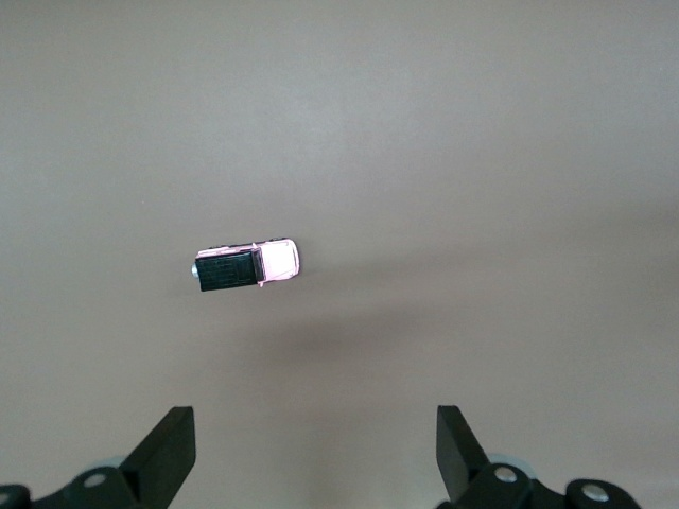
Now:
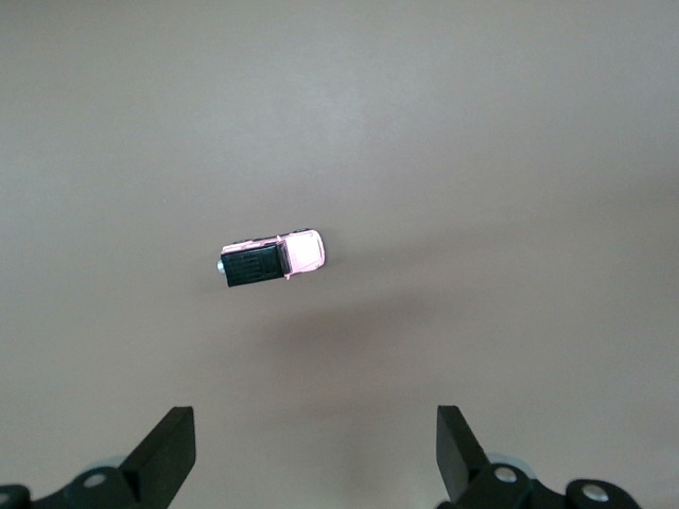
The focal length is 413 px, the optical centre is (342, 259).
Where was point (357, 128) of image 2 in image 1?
[337, 142]
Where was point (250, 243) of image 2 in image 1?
[226, 249]
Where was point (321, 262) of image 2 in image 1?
[296, 271]
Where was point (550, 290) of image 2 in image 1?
[518, 309]
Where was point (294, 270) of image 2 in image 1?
[268, 278]
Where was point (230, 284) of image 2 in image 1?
[203, 289]
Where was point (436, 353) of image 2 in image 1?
[406, 366]
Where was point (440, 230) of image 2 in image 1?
[414, 246]
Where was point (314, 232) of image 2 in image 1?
[290, 242]
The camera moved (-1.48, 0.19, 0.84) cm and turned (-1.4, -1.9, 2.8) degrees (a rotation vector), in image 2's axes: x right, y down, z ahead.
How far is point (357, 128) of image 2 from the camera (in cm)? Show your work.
Match in image 1: (337, 142)
Lens distortion: small
Corrected for the turn = (337, 142) rotated by (1.4, 1.9, -2.8) degrees = (345, 131)
Parallax in x = 345 − 357 = -12 px
Pixels from centre = 345 − 342 = 3 px
Depth = (focal length × move right − pixels from centre × move ahead) ÷ parallax = (413 × (-1.48) − 3 × 0.84) ÷ (-12) = (-611.24 − 2.52) ÷ (-12) = -613.76 ÷ (-12) = 51.1 cm
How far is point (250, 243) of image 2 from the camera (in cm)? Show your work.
Match in image 1: (226, 249)
Lens distortion: small
Corrected for the turn = (226, 249) rotated by (1.4, 1.9, -2.8) degrees = (240, 244)
Parallax in x = 240 − 250 = -10 px
Pixels from centre = 240 − 342 = -102 px
Depth = (focal length × move right − pixels from centre × move ahead) ÷ parallax = (413 × (-1.48) − (-102) × 0.84) ÷ (-10) = (-611.24 − (-85.68)) ÷ (-10) = -525.56 ÷ (-10) = 52.6 cm
